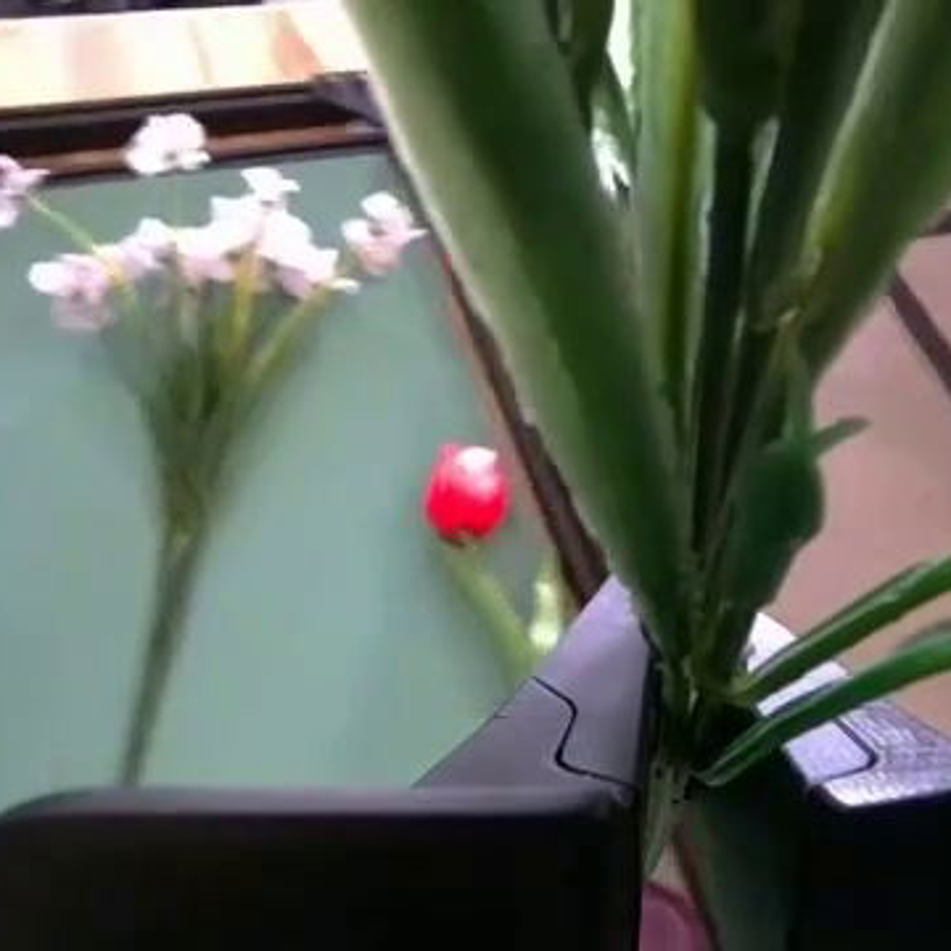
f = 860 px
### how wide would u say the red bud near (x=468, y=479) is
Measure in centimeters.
3.6 centimeters.

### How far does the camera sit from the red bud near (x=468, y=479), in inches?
15.4 inches.

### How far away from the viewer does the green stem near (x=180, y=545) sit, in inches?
15.0 inches.

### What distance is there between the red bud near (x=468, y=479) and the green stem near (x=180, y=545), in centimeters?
13.1 centimeters.

